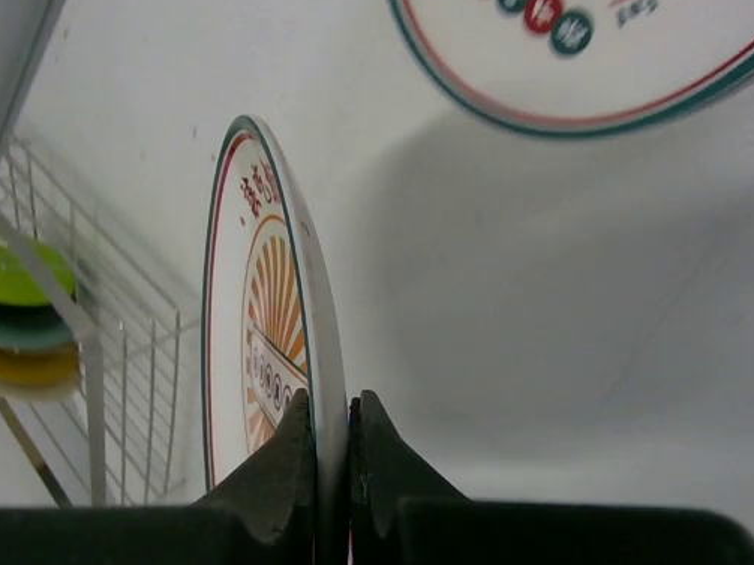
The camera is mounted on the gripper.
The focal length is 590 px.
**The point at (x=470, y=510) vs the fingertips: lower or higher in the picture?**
In the picture, the point at (x=470, y=510) appears lower than the fingertips.

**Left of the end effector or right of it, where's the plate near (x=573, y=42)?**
Going by the photo, right.

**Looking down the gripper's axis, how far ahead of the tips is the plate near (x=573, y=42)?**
0.133 metres from the fingertips.

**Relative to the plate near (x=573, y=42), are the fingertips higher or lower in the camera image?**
The fingertips are lower in the camera image.

